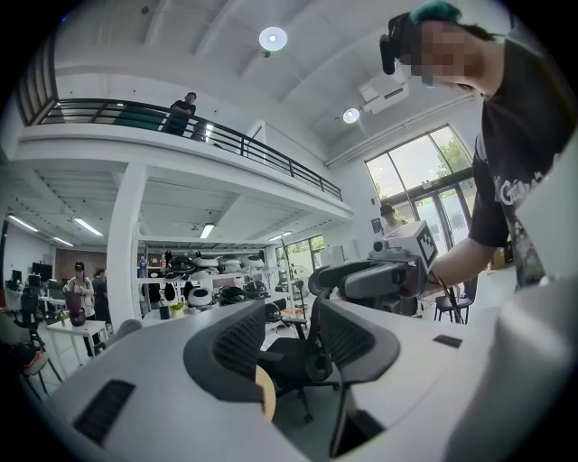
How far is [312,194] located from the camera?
2959 mm

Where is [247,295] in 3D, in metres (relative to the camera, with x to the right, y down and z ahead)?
(-0.639, 0.887, 1.785)

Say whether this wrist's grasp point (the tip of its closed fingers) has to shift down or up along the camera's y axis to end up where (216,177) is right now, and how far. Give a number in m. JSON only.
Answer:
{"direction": "up", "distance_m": 0.787}

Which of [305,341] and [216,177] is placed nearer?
[305,341]

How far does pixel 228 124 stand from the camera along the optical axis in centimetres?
320.1

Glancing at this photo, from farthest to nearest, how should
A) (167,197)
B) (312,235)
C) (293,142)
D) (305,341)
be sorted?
1. (312,235)
2. (293,142)
3. (167,197)
4. (305,341)

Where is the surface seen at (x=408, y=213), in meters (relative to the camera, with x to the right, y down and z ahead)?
(3.562, -0.602, 3.429)

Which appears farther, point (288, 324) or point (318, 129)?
point (318, 129)

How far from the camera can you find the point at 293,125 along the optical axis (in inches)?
152.33

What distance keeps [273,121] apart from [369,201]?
155.56 inches

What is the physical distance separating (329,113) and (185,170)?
4739 millimetres

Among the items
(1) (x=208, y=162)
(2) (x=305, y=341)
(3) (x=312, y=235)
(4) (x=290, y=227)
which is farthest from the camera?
(3) (x=312, y=235)

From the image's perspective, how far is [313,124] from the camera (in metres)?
4.109

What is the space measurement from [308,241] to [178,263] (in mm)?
5405

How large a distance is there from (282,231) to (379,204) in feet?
11.234

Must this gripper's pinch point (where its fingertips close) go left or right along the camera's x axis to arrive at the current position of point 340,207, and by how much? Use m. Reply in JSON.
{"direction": "right", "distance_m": 1.415}

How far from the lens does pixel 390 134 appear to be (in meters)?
3.594

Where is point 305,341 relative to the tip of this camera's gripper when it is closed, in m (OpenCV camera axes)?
(0.115, 0.941, 0.944)

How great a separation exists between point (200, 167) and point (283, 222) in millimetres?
3091

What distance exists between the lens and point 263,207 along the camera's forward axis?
10.648 feet

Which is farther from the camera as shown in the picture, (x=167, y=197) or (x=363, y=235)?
(x=363, y=235)

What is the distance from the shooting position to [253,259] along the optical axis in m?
1.934

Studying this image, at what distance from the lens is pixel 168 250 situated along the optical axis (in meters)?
1.543

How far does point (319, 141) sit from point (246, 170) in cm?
428.7

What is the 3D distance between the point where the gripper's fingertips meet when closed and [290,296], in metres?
2.149

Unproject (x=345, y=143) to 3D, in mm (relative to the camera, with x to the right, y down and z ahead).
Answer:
(2068, -3476, 4578)

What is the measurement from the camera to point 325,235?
527.0cm
